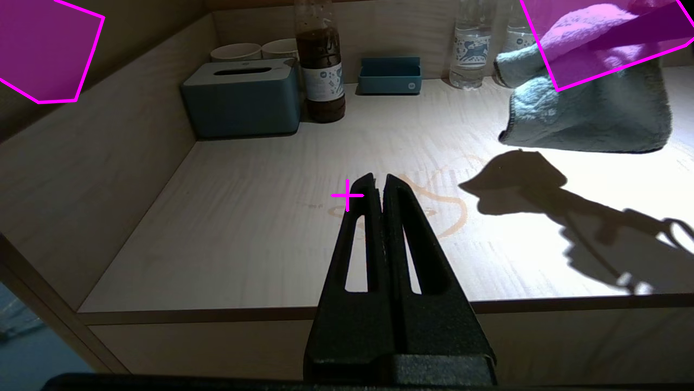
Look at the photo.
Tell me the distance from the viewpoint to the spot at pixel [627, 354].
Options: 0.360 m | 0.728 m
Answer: 0.360 m
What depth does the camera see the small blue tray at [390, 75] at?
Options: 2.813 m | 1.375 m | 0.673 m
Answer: 0.673 m
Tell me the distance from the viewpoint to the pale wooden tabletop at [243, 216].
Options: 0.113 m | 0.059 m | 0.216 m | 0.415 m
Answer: 0.415 m
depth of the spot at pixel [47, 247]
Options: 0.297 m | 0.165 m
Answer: 0.297 m
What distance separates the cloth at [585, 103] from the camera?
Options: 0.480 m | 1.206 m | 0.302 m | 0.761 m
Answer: 0.302 m
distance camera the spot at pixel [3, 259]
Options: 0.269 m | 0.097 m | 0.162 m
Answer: 0.269 m
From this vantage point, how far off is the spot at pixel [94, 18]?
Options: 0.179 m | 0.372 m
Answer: 0.372 m
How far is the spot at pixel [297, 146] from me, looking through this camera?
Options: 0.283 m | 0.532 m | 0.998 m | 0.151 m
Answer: 0.532 m
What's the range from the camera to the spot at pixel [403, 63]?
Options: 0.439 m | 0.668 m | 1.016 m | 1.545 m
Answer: 0.668 m
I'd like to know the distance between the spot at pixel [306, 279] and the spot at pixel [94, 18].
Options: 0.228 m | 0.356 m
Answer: 0.356 m
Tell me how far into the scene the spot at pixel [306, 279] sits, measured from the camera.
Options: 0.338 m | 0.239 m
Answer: 0.338 m
